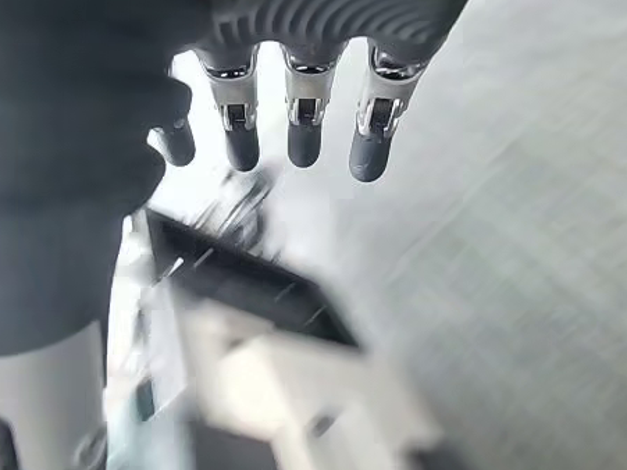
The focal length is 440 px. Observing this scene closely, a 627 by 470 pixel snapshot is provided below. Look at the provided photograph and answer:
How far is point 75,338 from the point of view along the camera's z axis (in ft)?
0.224

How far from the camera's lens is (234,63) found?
0.110 metres

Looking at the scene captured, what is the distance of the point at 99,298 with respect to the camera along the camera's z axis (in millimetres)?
69

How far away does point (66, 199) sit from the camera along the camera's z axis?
53mm

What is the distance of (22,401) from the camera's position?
6.8 cm

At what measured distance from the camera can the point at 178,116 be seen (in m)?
0.066

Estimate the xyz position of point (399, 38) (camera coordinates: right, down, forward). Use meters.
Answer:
(0.018, -0.043, 0.097)

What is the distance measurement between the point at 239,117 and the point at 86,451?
0.121 metres

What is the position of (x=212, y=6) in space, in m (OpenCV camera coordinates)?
(-0.014, -0.032, 0.059)

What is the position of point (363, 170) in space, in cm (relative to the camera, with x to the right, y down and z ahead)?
(2.0, -2.7, 18.4)

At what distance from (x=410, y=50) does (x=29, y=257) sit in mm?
90

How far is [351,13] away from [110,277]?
0.213ft

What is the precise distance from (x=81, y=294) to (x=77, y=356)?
0.013m

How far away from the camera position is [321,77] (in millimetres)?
146

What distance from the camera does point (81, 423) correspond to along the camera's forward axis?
0.257 ft

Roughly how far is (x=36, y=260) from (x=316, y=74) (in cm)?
11.2

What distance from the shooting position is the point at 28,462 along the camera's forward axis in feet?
0.249

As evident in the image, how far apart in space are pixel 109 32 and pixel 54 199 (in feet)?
0.070
